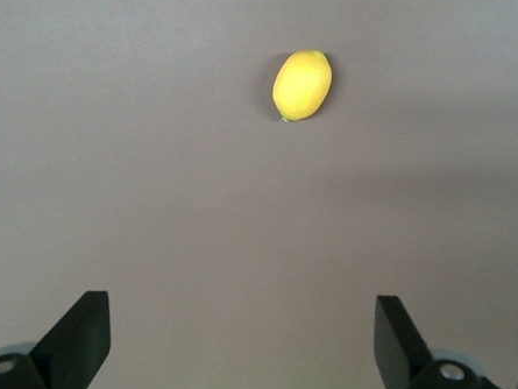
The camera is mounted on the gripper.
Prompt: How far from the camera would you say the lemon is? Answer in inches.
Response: 20.4 in

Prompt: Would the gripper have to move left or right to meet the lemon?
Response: right

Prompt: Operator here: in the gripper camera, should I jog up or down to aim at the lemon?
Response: up

